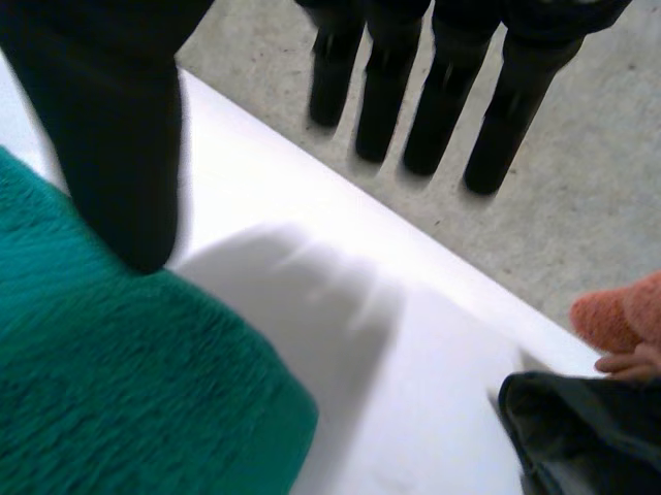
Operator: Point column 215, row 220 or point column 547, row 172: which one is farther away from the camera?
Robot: point column 547, row 172
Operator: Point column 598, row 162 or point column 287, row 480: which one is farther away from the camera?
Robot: point column 598, row 162
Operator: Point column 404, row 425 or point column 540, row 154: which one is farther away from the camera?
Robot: point column 540, row 154
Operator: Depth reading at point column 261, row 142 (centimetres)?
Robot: 39.4
